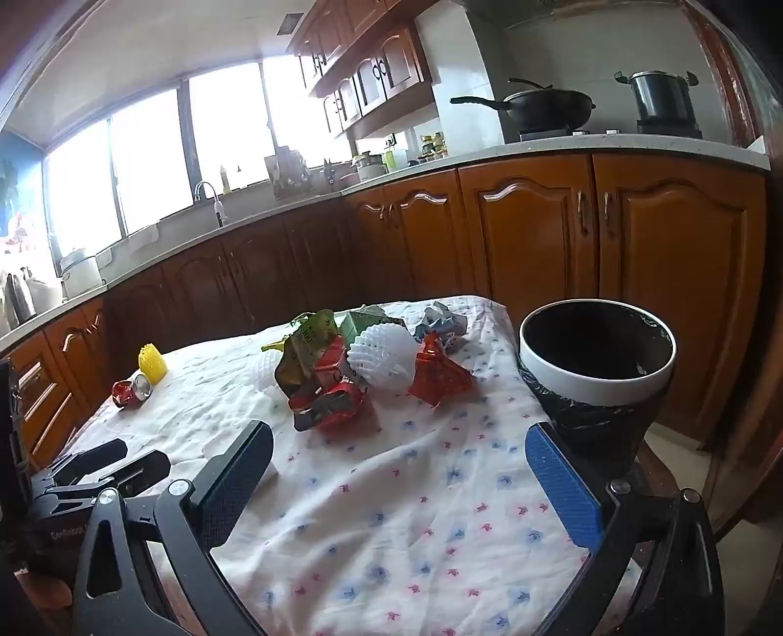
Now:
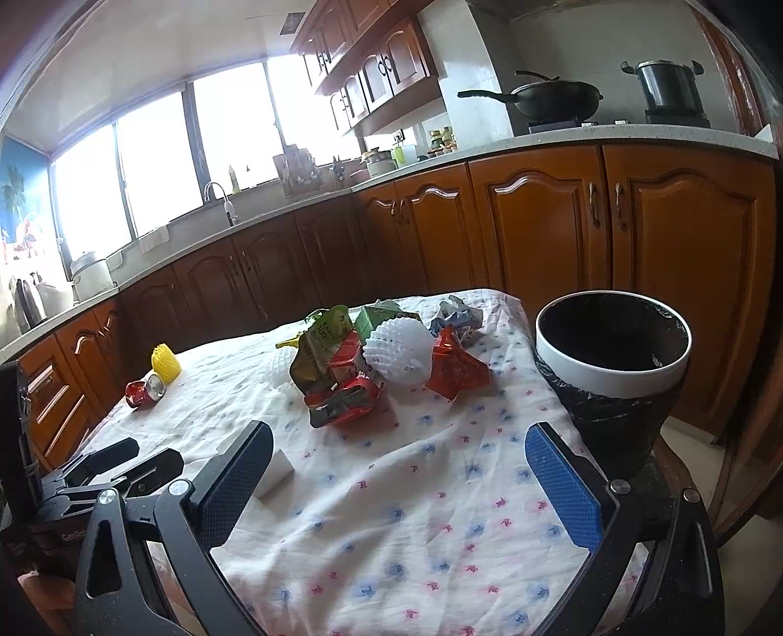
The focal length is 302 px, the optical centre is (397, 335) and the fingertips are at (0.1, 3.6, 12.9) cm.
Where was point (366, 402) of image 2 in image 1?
[349, 407]
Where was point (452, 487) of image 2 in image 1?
[434, 491]
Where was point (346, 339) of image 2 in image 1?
[331, 343]
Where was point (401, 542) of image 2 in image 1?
[382, 545]
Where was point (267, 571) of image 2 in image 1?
[251, 572]
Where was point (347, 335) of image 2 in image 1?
[332, 340]
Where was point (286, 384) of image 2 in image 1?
[271, 387]
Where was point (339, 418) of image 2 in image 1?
[323, 421]
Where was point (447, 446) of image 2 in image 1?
[428, 451]
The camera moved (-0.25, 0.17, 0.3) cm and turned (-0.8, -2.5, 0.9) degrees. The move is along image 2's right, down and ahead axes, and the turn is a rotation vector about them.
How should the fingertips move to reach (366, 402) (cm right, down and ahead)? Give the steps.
Same point in image 1: (349, 407)
Lens distortion: small
With the camera's turn undone = (349, 407) rotated by (0.8, 2.5, -0.9) degrees = (364, 403)
Shift in x = 364 - 366 = -2 px, too small to triangulate
Depth ~ 26.4 cm
Right of the camera ~ -2.8 cm
Down from the camera ~ 6.0 cm
From the fingertips = (right, down, depth) - fingertips = (-2.8, 6.0, 26.4) - (0.1, 3.6, 12.9) = (-2.9, 2.4, 13.5) cm
Between the fingers? no
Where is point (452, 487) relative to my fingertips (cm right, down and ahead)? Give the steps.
Same point in image 1: (434, 491)
Lens distortion: too large to triangulate
Depth ~ 20.1 cm
Right of the camera ~ 4.1 cm
Down from the camera ~ 11.2 cm
From the fingertips = (right, down, depth) - fingertips = (4.1, 11.2, 20.1) - (0.1, 3.6, 12.9) = (4.0, 7.6, 7.2) cm
Between the fingers? no
